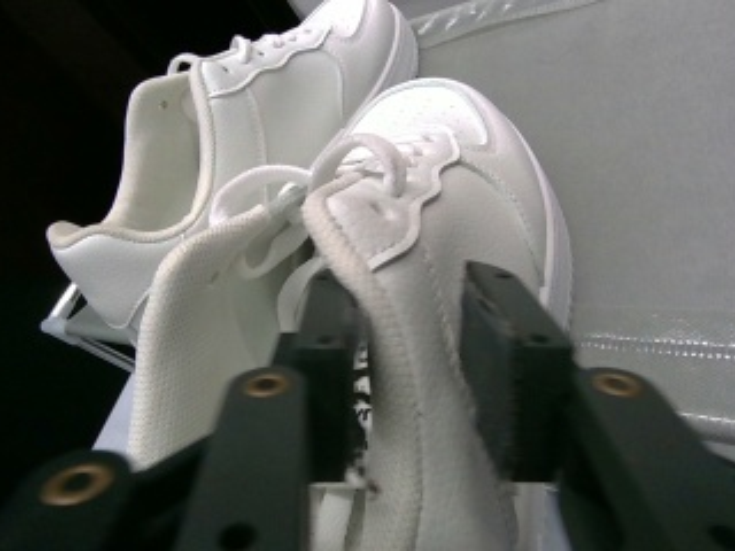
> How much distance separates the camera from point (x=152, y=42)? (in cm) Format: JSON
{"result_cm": 125.7}
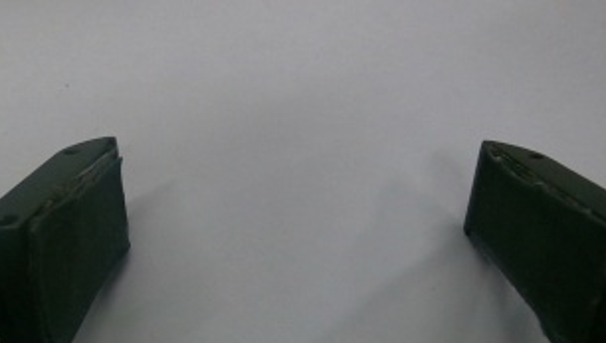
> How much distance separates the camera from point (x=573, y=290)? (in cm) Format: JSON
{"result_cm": 7.1}
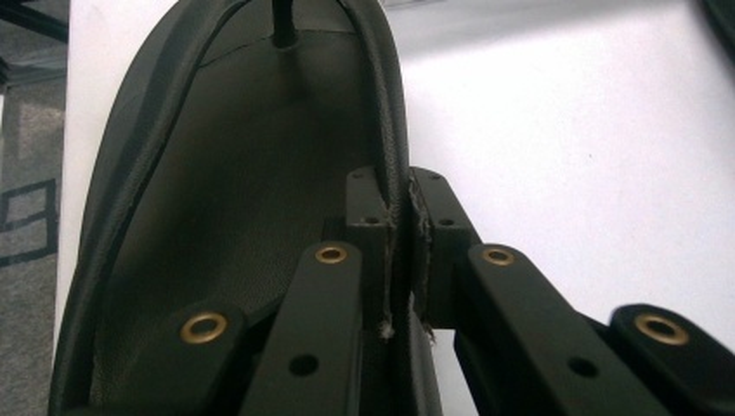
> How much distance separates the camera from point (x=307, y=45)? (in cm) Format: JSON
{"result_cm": 18.6}
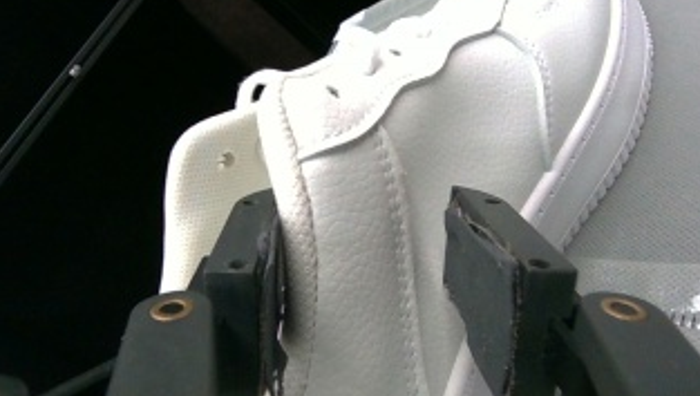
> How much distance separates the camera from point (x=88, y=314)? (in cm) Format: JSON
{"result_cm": 104.6}
